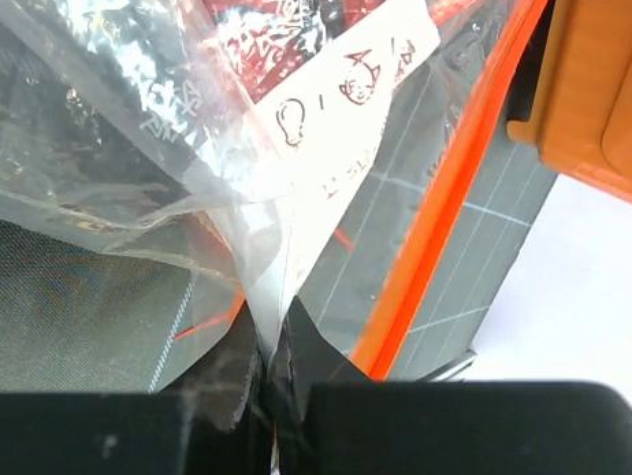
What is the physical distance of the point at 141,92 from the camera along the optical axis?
0.109 m

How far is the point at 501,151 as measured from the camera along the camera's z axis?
40.5cm

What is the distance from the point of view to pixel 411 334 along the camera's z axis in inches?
16.98

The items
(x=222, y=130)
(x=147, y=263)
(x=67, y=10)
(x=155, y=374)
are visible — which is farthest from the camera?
(x=155, y=374)

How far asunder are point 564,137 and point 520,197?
18.6 cm

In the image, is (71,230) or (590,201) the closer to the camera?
(71,230)

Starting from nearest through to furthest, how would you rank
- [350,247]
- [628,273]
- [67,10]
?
1. [67,10]
2. [350,247]
3. [628,273]

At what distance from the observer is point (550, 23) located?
32.0 centimetres

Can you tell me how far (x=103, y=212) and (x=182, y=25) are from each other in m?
0.048

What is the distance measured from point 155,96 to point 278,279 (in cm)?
4.9

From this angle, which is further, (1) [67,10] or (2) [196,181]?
(2) [196,181]

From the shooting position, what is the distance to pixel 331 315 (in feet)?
0.936

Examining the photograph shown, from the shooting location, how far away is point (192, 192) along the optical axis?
12.2 centimetres

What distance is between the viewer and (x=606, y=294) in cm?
66.1

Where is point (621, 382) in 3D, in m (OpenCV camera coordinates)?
(0.362, 0.172, 0.652)

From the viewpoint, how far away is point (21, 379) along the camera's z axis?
0.451ft

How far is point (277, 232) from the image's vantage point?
0.128m

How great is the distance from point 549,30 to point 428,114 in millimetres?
115

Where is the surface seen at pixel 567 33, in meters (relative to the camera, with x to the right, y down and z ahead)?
(0.141, -0.114, 0.308)

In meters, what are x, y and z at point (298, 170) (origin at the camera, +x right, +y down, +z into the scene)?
(-0.004, -0.016, 0.131)

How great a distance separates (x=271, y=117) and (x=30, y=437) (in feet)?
0.324

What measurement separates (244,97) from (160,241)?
0.058 m

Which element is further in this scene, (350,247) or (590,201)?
(590,201)
